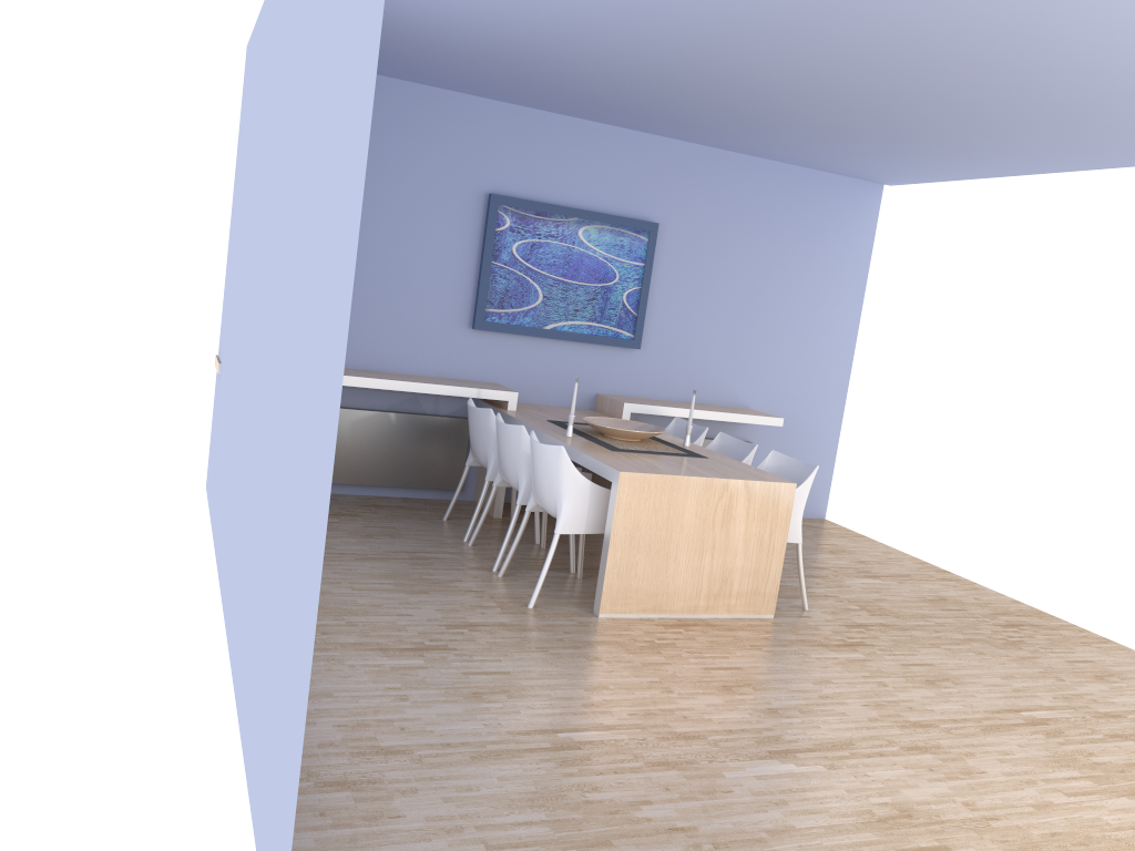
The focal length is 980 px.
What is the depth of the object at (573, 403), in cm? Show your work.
Opposite edges: (577, 379), (569, 437)
Physical size ≈ 33.1 cm
Apparent size = √((577 - 569)² + (437 - 379)²) = 59 px
Distance from the camera = focal length · physical size / apparent size = 980 · 33.1 / 59 = 549.8 cm
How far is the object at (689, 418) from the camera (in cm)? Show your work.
Opposite edges: (693, 390), (687, 447)
Physical size ≈ 33.9 cm
Apparent size = √((693 - 687)² + (447 - 390)²) = 57 px
Distance from the camera = focal length · physical size / apparent size = 980 · 33.9 / 57 = 582.8 cm
